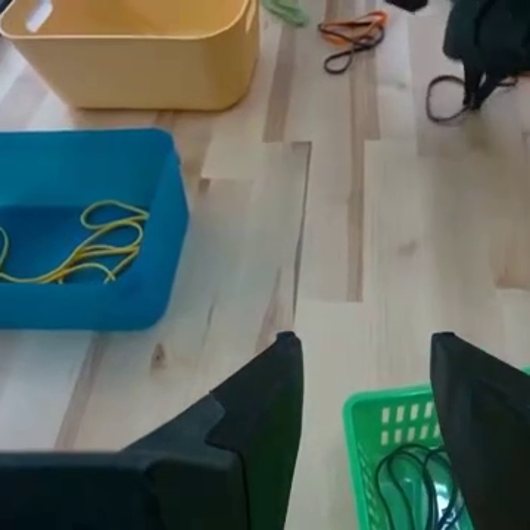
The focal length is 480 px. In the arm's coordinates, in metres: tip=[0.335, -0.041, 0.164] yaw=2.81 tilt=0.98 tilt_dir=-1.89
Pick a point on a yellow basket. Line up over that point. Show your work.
Yellow basket: at (125, 53)
Where the gripper would land: (358, 474)
Gap right in the picture ≈ -0.169 m
Gap up in the picture ≈ 0.311 m
Picture right, in the arm's axes = (cos(yaw), sin(yaw)) = (cos(2.81), sin(2.81)) = (-0.946, 0.326)
Picture up, in the arm's axes = (-sin(yaw), cos(yaw)) = (-0.326, -0.946)
Move = gap right × picture right + gap up × picture up = -0.169 × (-0.946, 0.326) + 0.311 × (-0.326, -0.946) = (0.058, -0.349) m
Target = tip + move = (0.335, -0.041) + (0.058, -0.349) = (0.393, -0.390) m
Distance to move = √(0.058² + (-0.349)²) = 0.354 m
Already lined up (within 0.02 m)? 0.354 ≥ 0.02, so no
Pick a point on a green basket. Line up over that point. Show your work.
Green basket: at (390, 420)
Where the gripper would land: (358, 474)
Gap right in the picture ≈ 0.018 m
Gap up in the picture ≈ 0.031 m
Picture right, in the arm's axes = (cos(yaw), sin(yaw)) = (cos(2.81), sin(2.81)) = (-0.946, 0.326)
Picture up, in the arm's axes = (-sin(yaw), cos(yaw)) = (-0.326, -0.946)
Move = gap right × picture right + gap up × picture up = 0.018 × (-0.946, 0.326) + 0.031 × (-0.326, -0.946) = (-0.027, -0.023) m
Target = tip + move = (0.335, -0.041) + (-0.027, -0.023) = (0.308, -0.064) m
Distance to move = √((-0.027)² + (-0.023)²) = 0.035 m
Already lined up (within 0.02 m)? 0.035 ≥ 0.02, so no
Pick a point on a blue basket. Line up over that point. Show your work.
Blue basket: at (18, 181)
Where the gripper would land: (358, 474)
Gap right in the picture ≈ -0.246 m
Gap up in the picture ≈ 0.217 m
Picture right, in the arm's axes = (cos(yaw), sin(yaw)) = (cos(2.81), sin(2.81)) = (-0.946, 0.326)
Picture up, in the arm's axes = (-sin(yaw), cos(yaw)) = (-0.326, -0.946)
Move = gap right × picture right + gap up × picture up = -0.246 × (-0.946, 0.326) + 0.217 × (-0.326, -0.946) = (0.162, -0.285) m
Target = tip + move = (0.335, -0.041) + (0.162, -0.285) = (0.497, -0.326) m
Distance to move = √(0.162² + (-0.285)²) = 0.328 m
Already lined up (within 0.02 m)? 0.328 ≥ 0.02, so no
